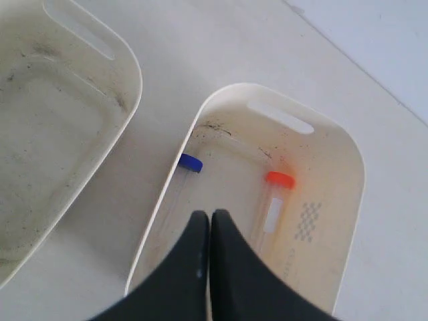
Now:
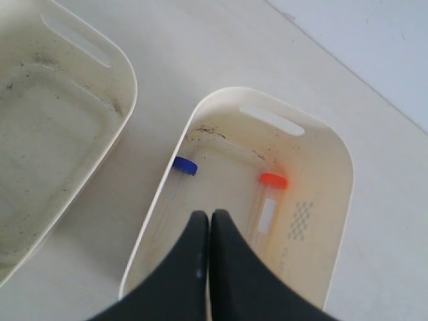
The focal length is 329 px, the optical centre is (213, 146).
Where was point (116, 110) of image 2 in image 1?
[120, 105]
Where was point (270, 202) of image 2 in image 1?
[276, 201]
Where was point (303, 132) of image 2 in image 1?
[312, 130]
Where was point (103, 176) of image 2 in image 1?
[106, 172]
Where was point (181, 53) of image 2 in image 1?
[187, 46]
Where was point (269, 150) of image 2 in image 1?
[276, 148]
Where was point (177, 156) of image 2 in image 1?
[183, 152]
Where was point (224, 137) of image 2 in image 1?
[230, 134]
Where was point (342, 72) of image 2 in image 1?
[352, 68]
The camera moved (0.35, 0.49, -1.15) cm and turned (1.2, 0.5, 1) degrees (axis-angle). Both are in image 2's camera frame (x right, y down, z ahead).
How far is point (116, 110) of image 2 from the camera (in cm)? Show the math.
Same point in image 1: (120, 105)
Lens distortion: small
Without the rotation = (120, 105) rotated by (-1.2, -0.5, -1) degrees = (116, 114)
Disparity in y = 114 - 110 = 4 px, too small to triangulate
Depth by eye ~ 42.1 cm
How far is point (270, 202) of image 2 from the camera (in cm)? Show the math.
Same point in image 1: (276, 201)
Lens distortion: small
Without the rotation = (276, 201) rotated by (-1.2, -0.5, -1) degrees = (274, 207)
Disparity in y = 207 - 202 = 5 px, too small to triangulate
Depth by eye ~ 45.0 cm
